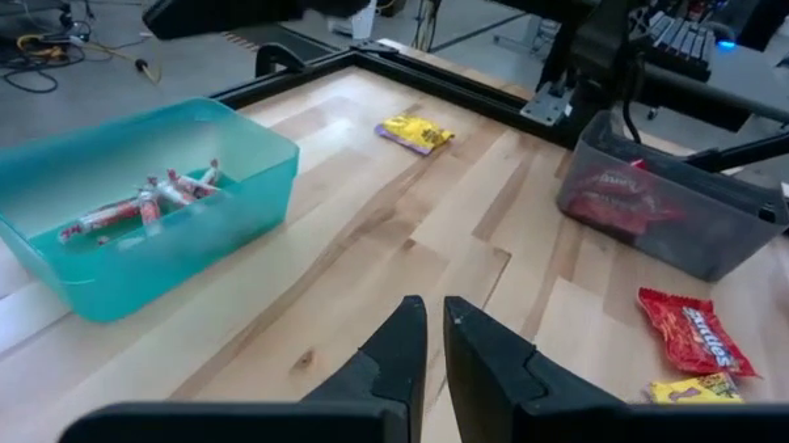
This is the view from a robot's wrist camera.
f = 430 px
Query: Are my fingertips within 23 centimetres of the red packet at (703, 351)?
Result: nope
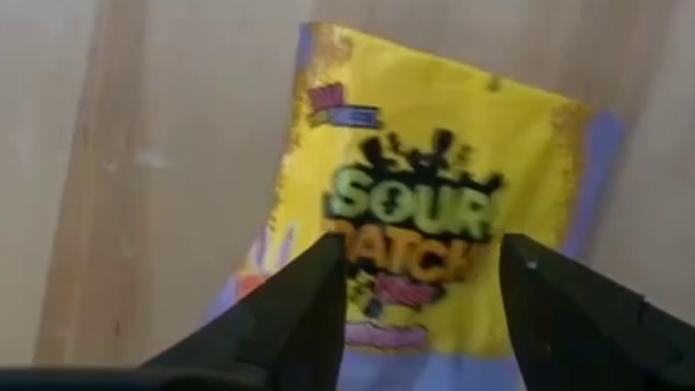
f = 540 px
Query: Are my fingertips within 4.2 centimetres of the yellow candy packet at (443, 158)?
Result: yep
